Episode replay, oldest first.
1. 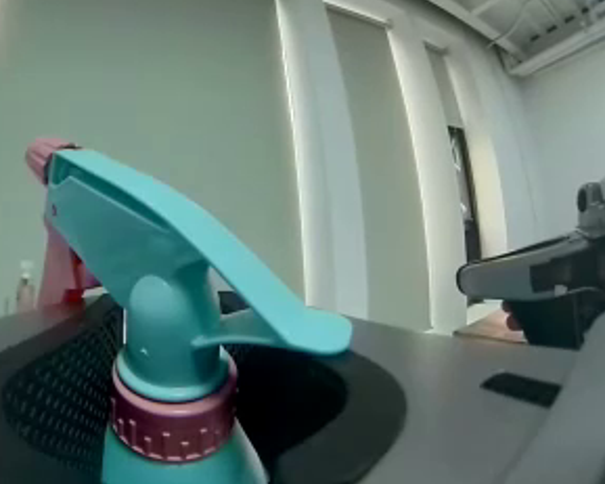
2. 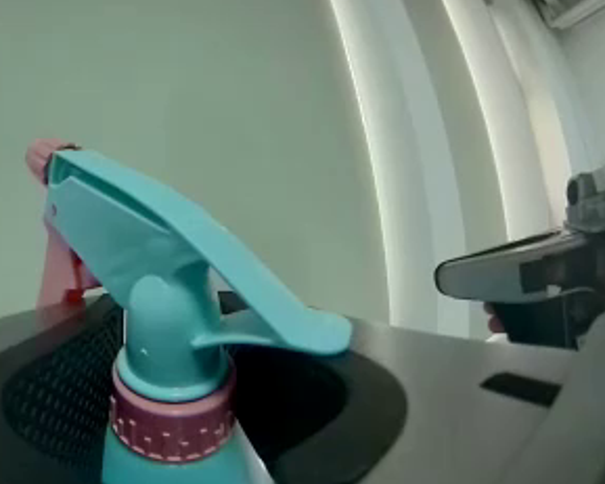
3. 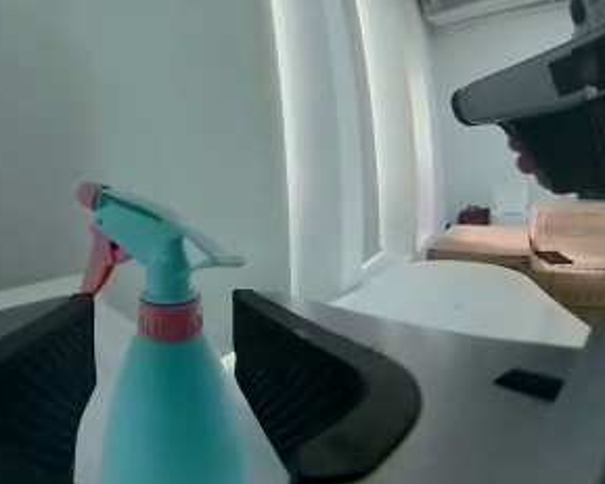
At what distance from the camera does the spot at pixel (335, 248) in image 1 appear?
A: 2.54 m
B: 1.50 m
B
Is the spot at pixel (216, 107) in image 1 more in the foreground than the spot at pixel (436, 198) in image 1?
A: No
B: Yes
B
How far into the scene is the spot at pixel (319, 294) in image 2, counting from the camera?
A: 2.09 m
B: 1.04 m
B
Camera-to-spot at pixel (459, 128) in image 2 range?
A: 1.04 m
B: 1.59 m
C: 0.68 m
B
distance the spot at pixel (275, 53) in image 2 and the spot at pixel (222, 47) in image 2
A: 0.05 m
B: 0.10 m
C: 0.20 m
C
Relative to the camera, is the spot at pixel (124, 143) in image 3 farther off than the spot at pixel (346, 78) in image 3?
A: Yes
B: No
B
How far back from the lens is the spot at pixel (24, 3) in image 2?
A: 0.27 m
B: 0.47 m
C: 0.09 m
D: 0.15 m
B
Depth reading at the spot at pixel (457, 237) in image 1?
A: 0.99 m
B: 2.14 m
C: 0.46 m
B
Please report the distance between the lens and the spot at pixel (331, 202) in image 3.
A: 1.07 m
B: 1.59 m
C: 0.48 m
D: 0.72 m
A
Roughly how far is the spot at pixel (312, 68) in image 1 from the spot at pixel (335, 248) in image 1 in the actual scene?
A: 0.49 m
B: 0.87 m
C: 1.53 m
B
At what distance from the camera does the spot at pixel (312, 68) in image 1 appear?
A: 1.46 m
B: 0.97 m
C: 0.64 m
A
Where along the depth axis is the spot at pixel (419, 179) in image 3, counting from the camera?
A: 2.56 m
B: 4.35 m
A
